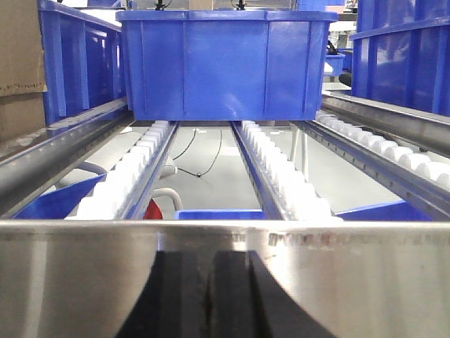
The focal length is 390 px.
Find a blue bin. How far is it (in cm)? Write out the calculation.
Pixel: (199, 64)
Opposite edges: (125, 66), (321, 64)
Apparent size = √((321 - 125)² + (66 - 64)²) = 196 px
True size ≈ 33.3 cm
Distance from the camera = focal length × true size / apparent size = 390 × 33.3 / 196 = 66.3 cm
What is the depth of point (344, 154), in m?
0.576
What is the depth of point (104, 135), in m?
0.624
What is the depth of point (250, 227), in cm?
18.3
